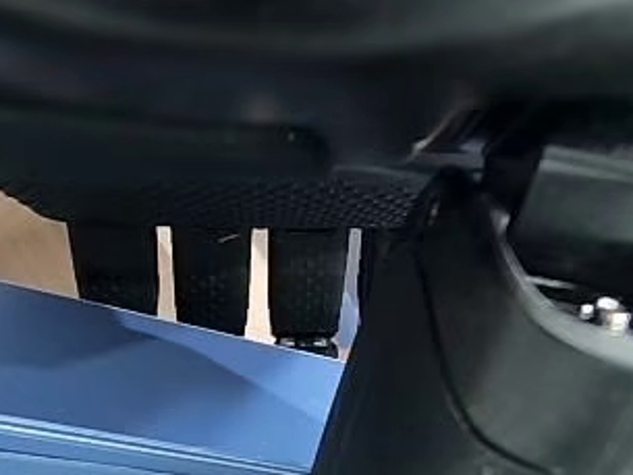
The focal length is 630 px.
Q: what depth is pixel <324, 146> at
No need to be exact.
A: 7 centimeters
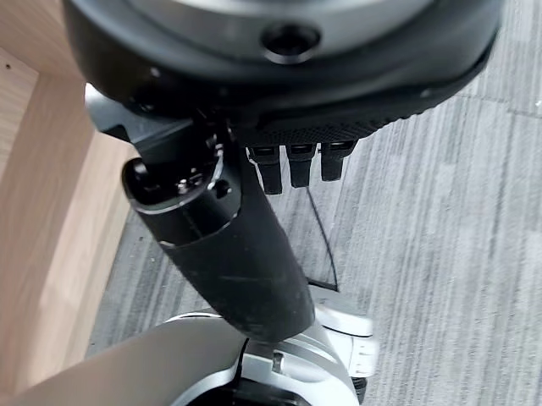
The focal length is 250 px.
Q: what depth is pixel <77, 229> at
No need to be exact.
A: 58 centimeters
